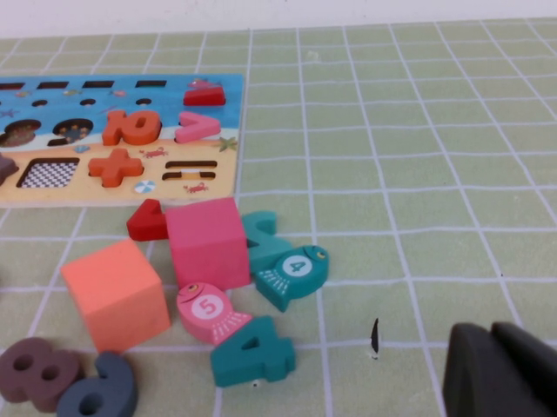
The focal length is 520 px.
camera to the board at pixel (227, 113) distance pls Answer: about 43.1 centimeters
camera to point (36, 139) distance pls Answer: about 40.3 centimeters
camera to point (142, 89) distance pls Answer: about 46.6 centimeters
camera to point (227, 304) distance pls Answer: about 26.1 centimeters
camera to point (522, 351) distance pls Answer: about 9.8 centimeters
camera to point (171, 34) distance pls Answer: about 57.9 centimeters
